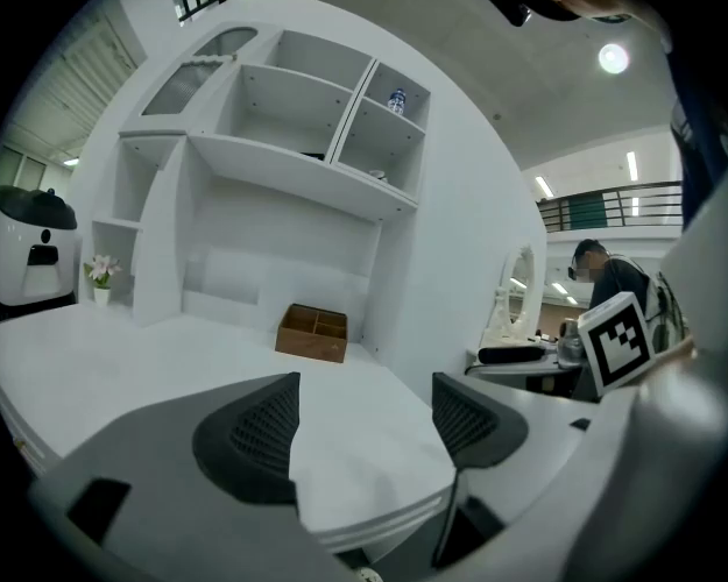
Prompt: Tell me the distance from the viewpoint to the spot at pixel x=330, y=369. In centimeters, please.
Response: 42.7

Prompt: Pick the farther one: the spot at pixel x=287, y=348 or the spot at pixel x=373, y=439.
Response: spot at pixel x=287, y=348

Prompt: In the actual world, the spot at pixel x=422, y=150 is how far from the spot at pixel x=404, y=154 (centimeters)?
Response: 13.8

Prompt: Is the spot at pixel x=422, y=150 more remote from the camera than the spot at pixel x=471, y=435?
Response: Yes

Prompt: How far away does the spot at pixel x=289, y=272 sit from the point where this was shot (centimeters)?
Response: 59.7

